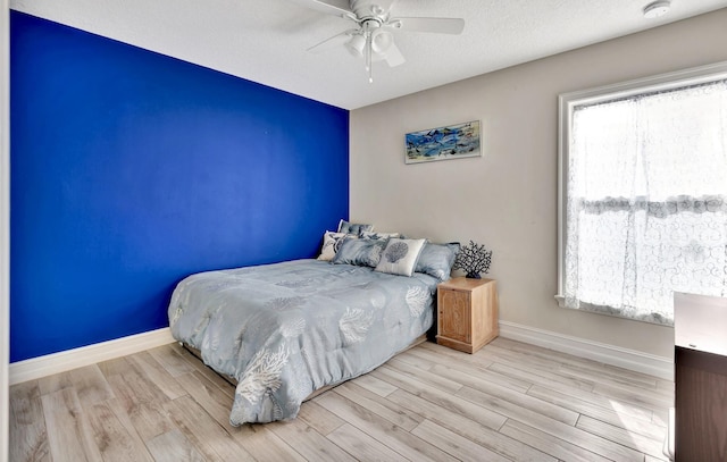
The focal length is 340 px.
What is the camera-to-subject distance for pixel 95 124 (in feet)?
8.36

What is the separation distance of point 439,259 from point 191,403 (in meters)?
2.21

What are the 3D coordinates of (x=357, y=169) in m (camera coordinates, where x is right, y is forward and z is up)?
(-0.08, 4.41, 0.80)

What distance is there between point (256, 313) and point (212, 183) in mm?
1726

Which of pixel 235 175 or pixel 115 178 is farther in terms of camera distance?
pixel 235 175

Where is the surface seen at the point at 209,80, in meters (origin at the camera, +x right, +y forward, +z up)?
(-1.44, 3.15, 1.41)

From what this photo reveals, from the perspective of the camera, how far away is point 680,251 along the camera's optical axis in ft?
7.36

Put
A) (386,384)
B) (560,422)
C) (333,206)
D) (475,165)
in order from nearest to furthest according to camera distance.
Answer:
(560,422) → (386,384) → (475,165) → (333,206)

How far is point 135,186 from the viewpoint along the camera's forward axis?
275 cm

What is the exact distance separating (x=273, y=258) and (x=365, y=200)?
4.48ft

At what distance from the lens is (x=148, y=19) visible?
2318 millimetres

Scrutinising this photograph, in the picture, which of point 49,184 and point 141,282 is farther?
point 141,282

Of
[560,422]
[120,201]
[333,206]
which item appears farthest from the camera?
[333,206]

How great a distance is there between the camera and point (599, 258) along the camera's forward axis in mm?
2590

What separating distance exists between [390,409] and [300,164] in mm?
2840

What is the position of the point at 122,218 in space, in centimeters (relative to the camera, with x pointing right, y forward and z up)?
(-192, 269, 10)

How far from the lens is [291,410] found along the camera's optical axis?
182 centimetres

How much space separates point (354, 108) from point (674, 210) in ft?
11.0

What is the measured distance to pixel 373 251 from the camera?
337 centimetres

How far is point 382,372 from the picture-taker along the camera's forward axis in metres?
2.43

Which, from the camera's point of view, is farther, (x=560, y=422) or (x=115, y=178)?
(x=115, y=178)

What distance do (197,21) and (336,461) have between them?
2.82m

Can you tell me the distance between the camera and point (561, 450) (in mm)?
1635
